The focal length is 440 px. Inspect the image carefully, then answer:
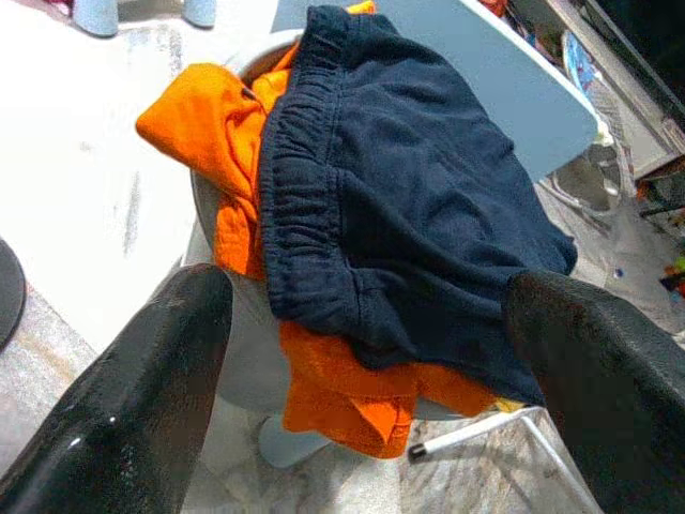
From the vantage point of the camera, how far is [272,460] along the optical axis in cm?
71.5

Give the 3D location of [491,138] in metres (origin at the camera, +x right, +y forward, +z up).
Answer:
(0.133, 0.395, 0.108)

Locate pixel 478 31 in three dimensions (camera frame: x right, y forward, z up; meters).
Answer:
(0.126, 0.409, 0.214)

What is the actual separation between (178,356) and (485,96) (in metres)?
0.453

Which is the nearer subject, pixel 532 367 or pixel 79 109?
pixel 532 367

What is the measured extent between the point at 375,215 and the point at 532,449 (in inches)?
44.12

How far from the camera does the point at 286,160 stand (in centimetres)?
20.9

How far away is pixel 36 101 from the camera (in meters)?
0.773

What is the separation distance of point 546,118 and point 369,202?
0.357 meters

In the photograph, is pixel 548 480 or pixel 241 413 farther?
pixel 548 480

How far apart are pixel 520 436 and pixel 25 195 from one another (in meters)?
1.170

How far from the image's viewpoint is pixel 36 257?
677 mm

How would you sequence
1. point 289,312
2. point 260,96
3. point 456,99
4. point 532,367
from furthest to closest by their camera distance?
point 456,99, point 260,96, point 289,312, point 532,367

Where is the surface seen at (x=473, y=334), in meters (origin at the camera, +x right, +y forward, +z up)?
(0.065, 0.222, -0.039)

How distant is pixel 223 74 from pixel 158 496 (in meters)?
0.213

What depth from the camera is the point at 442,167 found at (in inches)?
11.56

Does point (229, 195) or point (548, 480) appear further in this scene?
point (548, 480)

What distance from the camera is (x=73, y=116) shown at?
795 mm

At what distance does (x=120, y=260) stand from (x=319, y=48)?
59.2cm

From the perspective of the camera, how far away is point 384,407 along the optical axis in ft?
0.756

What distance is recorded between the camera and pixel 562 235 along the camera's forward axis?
1.274ft

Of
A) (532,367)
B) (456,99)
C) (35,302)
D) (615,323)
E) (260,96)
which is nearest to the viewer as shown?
(615,323)

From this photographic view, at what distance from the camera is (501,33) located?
41.2 cm
